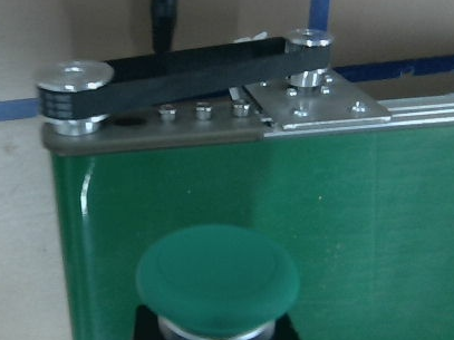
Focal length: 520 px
Query: The green button width?
Result: 4 cm.
